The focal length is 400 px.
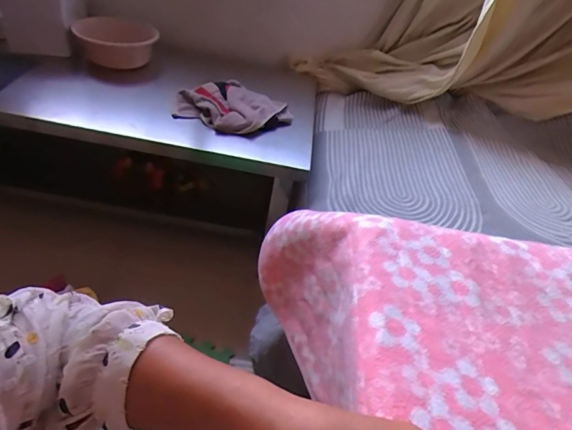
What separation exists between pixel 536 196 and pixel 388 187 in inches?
15.89

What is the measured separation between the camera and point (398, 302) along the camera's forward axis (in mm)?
364

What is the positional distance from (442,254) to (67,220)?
4.121 ft

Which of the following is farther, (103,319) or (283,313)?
(283,313)

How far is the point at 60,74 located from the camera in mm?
1424

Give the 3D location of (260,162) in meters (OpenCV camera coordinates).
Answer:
(-0.061, -0.127, 0.957)

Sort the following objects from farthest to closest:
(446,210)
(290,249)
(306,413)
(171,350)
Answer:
(446,210) > (290,249) > (171,350) > (306,413)

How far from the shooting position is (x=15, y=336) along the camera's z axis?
0.874ft

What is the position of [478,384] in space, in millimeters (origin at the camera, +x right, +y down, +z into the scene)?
(154, 135, 316)

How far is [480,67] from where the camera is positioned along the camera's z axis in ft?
4.133

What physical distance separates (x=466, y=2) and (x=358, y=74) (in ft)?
1.375

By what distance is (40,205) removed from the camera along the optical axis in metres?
1.269

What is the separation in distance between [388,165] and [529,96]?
67.0 centimetres

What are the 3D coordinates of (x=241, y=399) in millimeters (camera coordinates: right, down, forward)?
(-26, 107, 230)

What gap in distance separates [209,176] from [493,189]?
0.850m

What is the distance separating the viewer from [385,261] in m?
0.402

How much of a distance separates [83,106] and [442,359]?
1.357 m

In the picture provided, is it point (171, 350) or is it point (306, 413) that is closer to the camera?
point (306, 413)

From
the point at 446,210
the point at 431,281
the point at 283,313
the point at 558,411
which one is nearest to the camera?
the point at 558,411

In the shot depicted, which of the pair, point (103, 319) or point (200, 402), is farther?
point (103, 319)

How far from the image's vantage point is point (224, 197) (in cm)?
143.6

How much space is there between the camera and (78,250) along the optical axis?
1.382 m

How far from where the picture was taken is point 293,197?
1.052 meters
